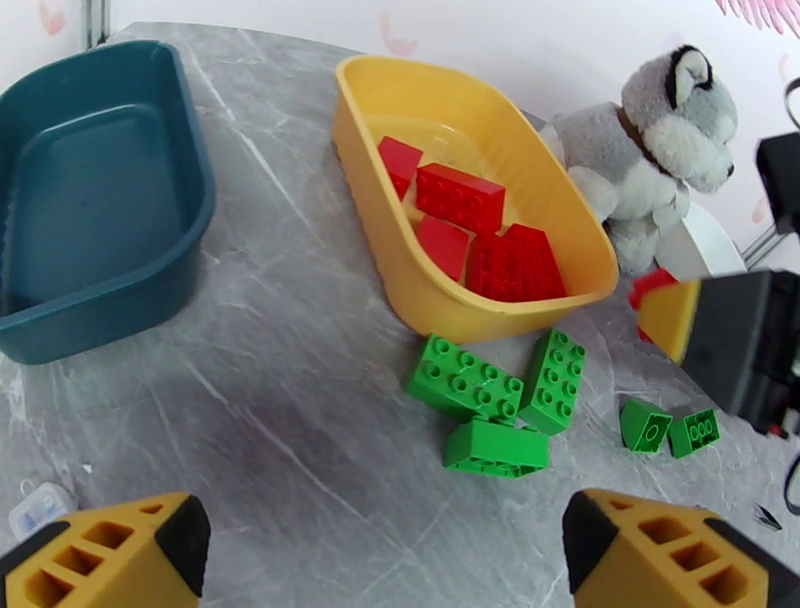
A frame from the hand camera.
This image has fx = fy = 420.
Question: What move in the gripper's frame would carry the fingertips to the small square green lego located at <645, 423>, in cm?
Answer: Right: 17.9 centimetres, down: 9.7 centimetres, forward: 12.3 centimetres

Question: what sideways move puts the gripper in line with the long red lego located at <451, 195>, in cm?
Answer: Right: 4.0 centimetres

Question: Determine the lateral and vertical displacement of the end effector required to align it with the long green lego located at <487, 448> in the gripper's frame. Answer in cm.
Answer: Right: 4.6 centimetres, down: 6.3 centimetres

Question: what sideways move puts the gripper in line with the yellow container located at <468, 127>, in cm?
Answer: Right: 7.4 centimetres

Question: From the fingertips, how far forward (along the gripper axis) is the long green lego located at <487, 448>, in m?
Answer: About 0.084 metres

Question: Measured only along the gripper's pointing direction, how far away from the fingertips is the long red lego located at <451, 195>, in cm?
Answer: About 21.5 centimetres

